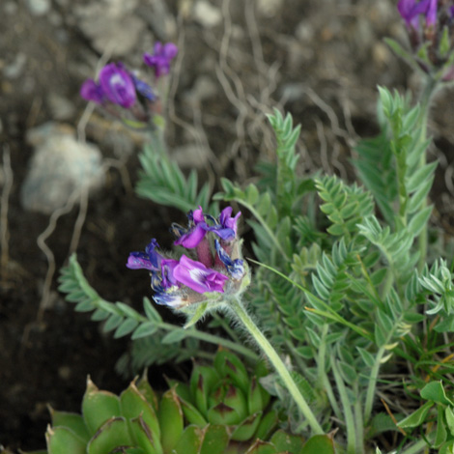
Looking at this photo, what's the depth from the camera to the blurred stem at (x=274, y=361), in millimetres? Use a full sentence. Along the camera's viewing axis, the blurred stem at (x=274, y=361) is 248 millimetres out.
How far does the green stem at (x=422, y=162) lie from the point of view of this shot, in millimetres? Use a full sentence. Measured from the camera, the green stem at (x=422, y=162) is 298 millimetres away.
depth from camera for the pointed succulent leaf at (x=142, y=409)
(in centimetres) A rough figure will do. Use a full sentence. From the viewpoint of this photo, the pointed succulent leaf at (x=142, y=409) is 28 centimetres away.
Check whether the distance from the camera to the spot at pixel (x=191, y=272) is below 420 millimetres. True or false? True.
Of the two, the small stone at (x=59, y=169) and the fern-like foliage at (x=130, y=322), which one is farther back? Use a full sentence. Of the small stone at (x=59, y=169) and the fern-like foliage at (x=130, y=322), the one farther from the camera is the small stone.
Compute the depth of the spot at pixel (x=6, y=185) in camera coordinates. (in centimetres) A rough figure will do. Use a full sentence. Looking through the camera, the spot at pixel (x=6, y=185) is about 37 centimetres away.
